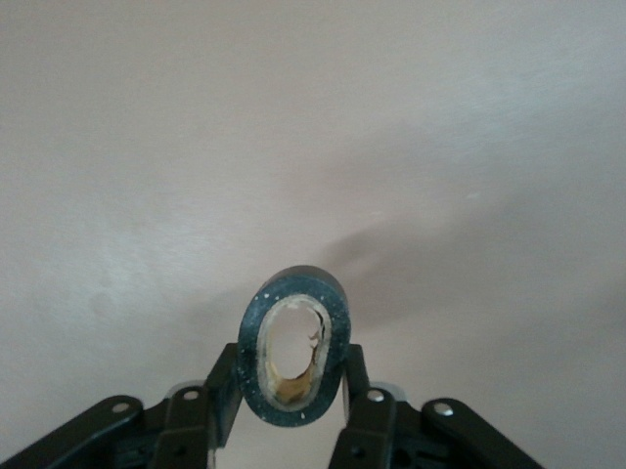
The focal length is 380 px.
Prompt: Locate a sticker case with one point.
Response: I can't tell, because I don't see any sticker case.

Prompt: Is a small dark tape roll in the frame? Write 1 for yes and 0 for no.
Response: 1

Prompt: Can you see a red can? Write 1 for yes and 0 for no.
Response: 0

